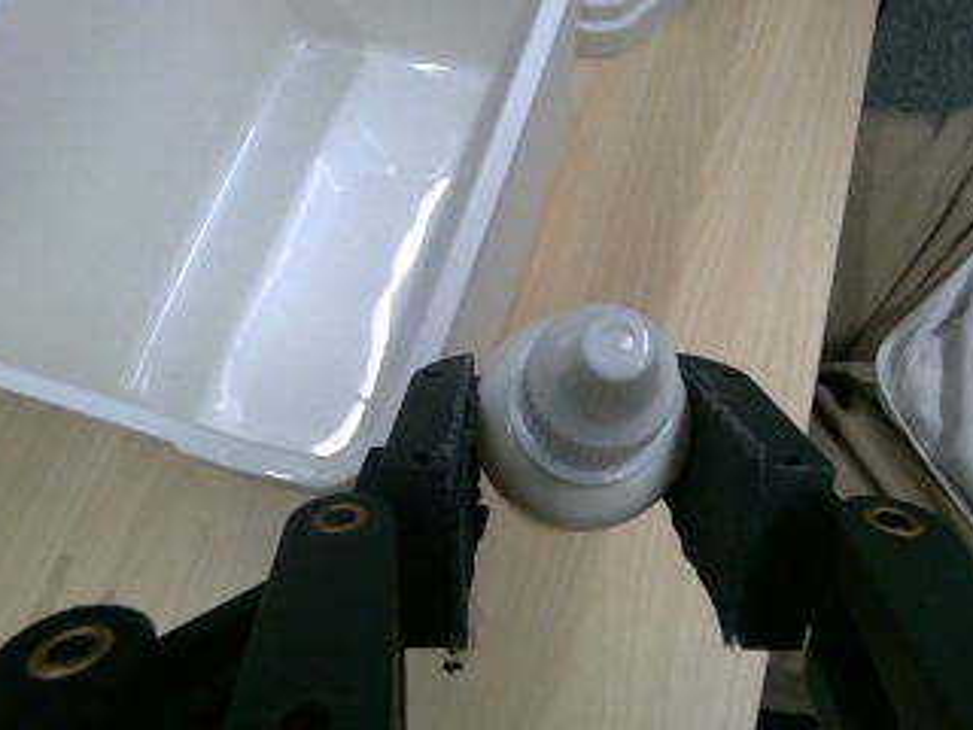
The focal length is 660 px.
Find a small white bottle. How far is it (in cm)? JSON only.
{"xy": [582, 381], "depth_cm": 7.9}
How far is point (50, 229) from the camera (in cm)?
24.9
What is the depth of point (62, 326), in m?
0.267
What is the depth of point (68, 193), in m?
0.253
